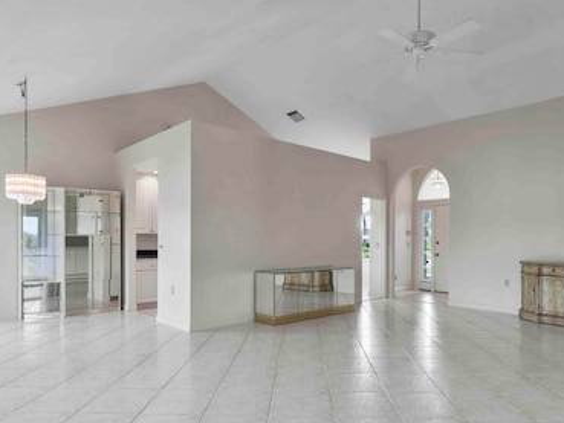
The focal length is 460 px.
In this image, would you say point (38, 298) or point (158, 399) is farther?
point (38, 298)

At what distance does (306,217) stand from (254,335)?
260cm

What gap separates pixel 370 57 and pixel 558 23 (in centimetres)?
236

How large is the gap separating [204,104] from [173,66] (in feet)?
7.91

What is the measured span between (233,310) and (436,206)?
6255 mm

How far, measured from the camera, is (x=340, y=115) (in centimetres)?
893

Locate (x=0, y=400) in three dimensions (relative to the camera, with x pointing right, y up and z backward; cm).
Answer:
(-205, -138, -324)

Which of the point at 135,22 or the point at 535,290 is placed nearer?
the point at 135,22

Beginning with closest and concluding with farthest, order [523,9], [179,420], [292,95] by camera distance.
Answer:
[179,420] < [523,9] < [292,95]

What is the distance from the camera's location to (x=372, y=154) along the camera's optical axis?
31.5ft

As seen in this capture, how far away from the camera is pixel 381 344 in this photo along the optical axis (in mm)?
5053

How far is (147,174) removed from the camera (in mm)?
8279

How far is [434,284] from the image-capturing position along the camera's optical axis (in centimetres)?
1048

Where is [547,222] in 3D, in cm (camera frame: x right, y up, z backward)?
(399, -18, -694)

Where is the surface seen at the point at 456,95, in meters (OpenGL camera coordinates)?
(2.77, 1.82, -7.53)

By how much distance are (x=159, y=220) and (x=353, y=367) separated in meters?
3.70

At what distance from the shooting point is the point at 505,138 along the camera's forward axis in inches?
297

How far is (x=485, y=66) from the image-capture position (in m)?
6.65

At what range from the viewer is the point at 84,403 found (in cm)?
318

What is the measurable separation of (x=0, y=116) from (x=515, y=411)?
7.43 metres

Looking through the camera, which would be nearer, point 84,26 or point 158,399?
point 158,399

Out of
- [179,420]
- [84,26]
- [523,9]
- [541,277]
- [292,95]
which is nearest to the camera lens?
[179,420]

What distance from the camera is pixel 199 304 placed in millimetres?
5929
